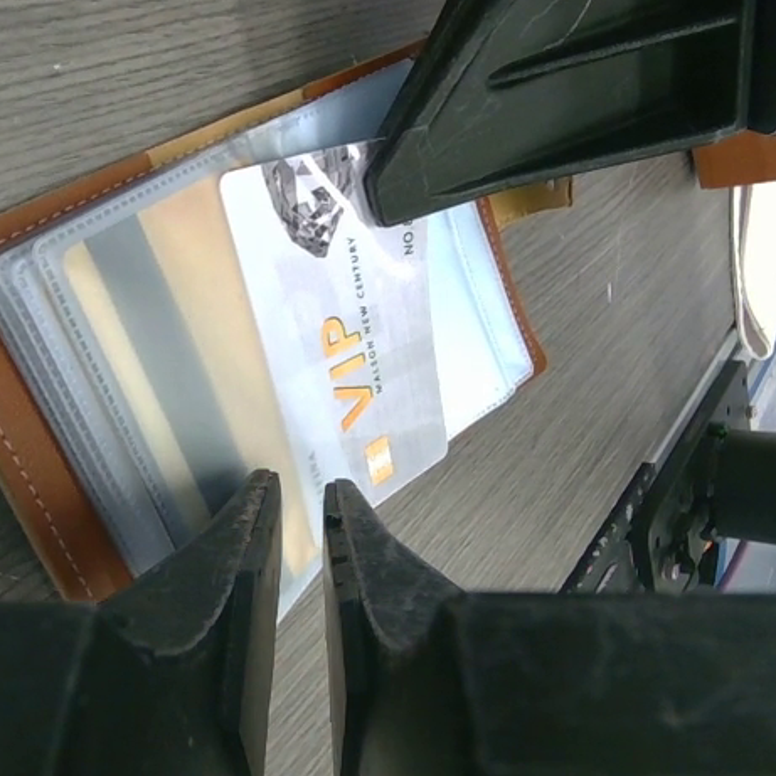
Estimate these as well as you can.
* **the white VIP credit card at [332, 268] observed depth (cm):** 16
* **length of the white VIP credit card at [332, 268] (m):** 0.08
